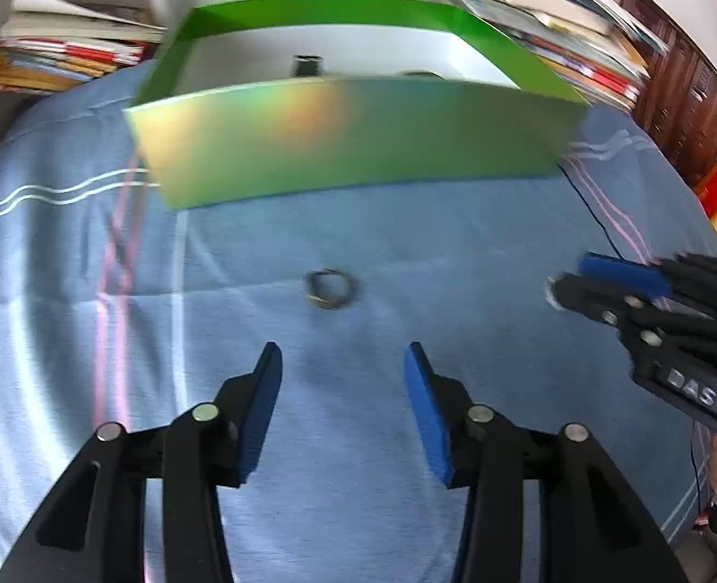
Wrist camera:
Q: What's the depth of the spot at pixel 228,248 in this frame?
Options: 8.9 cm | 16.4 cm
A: 16.4 cm
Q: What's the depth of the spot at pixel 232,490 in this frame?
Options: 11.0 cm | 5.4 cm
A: 11.0 cm
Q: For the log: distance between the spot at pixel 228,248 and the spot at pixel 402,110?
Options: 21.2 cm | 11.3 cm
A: 11.3 cm
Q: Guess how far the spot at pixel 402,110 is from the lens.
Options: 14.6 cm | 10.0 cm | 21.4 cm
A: 14.6 cm
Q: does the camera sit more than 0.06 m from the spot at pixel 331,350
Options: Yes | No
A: Yes
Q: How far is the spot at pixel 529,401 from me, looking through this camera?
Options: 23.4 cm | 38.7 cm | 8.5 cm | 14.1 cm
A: 14.1 cm
